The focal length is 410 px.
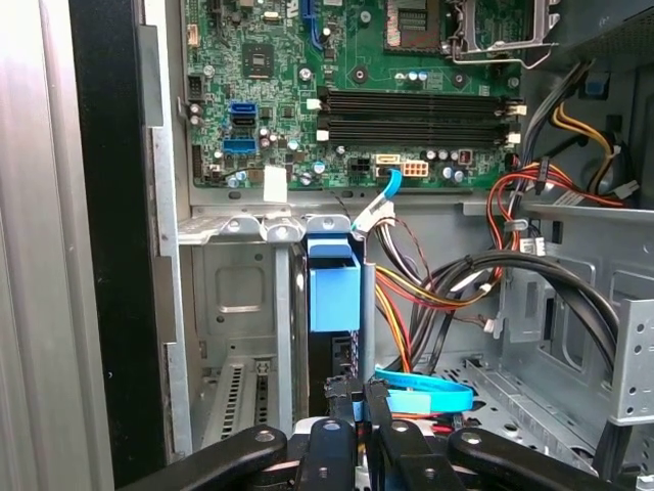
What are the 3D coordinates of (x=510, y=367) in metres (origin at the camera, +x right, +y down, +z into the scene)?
(0.152, 0.097, 0.333)

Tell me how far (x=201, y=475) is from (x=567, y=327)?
12.74 inches

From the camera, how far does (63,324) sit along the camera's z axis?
11.94 inches

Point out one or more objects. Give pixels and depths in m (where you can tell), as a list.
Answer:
- disk (334, 291): 0.165 m
- flat blue data cable (424, 390)

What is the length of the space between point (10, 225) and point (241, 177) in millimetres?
172

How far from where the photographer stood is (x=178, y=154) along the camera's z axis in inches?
10.19

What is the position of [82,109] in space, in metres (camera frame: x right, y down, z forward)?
(-0.077, -0.044, 0.126)

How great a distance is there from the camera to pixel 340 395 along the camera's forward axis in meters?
0.151

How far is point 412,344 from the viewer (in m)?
0.267

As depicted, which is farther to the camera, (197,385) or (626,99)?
(626,99)

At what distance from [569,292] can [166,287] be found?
22.3cm

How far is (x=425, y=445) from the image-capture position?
103mm

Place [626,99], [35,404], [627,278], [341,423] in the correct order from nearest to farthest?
[341,423] < [627,278] < [35,404] < [626,99]

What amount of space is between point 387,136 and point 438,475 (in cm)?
24.7

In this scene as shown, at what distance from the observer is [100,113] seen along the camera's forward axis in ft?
0.417

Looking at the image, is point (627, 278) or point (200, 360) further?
point (200, 360)

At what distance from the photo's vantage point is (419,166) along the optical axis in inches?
11.61

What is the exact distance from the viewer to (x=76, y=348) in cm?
30.7
